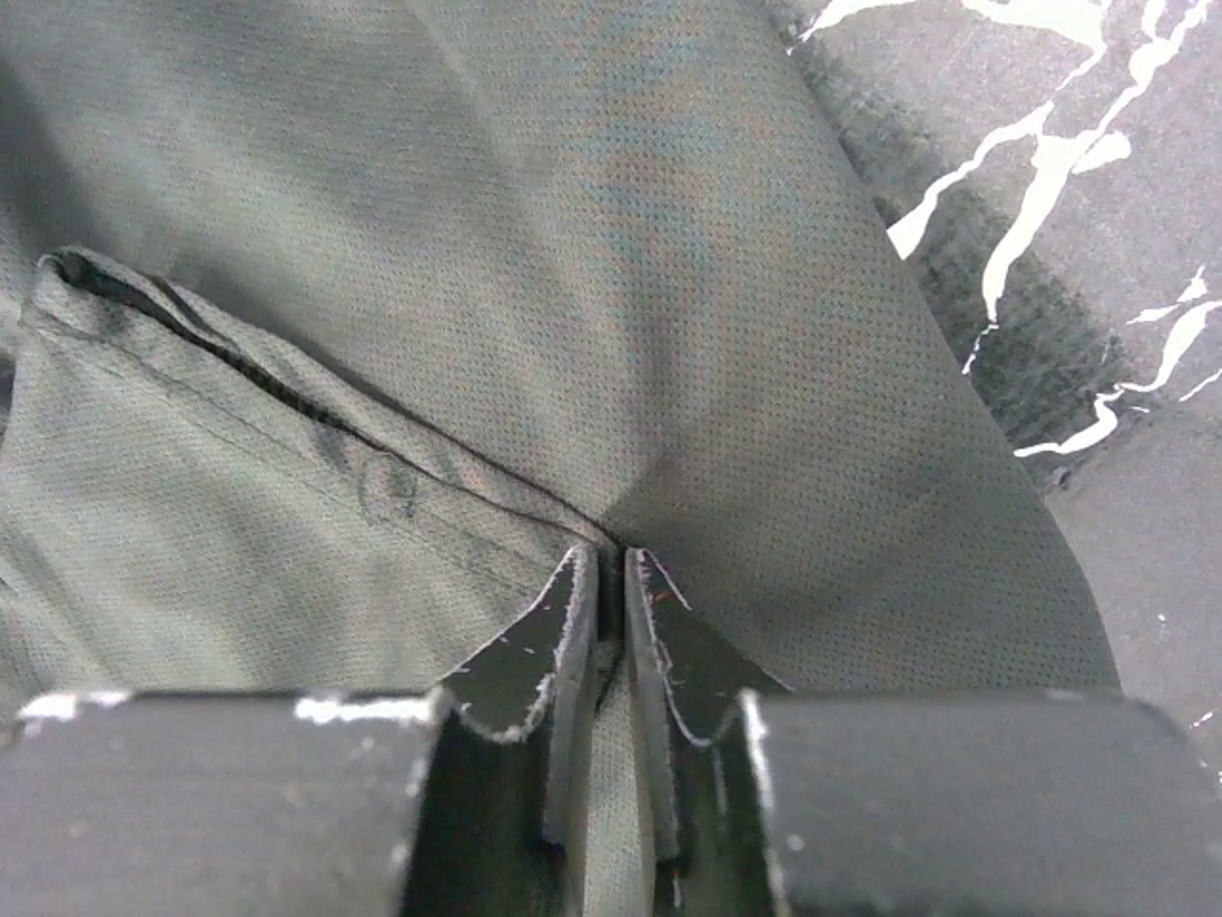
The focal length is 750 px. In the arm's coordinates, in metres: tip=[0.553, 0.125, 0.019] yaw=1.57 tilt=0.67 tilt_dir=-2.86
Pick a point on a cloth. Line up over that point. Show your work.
Cloth: at (537, 277)
Where the gripper would land: (612, 559)
Offset right in the image: about -0.014 m
Offset up in the image: about 0.056 m
Image right, in the arm's axes = (cos(yaw), sin(yaw)) = (cos(1.57), sin(1.57)) = (0.001, 1.000)
Image up, in the arm's axes = (-sin(yaw), cos(yaw)) = (-1.000, 0.001)
Move = offset right * image right + offset up * image up = -0.014 * (0.001, 1.000) + 0.056 * (-1.000, 0.001) = (-0.056, -0.014) m
New position = tip + move = (0.553, 0.125) + (-0.056, -0.014) = (0.497, 0.111) m
Length of the move = sqrt((-0.056)^2 + (-0.014)^2) = 0.058 m
Lined up to begin with (within 0.02 m)? 0.058 >= 0.02, so no
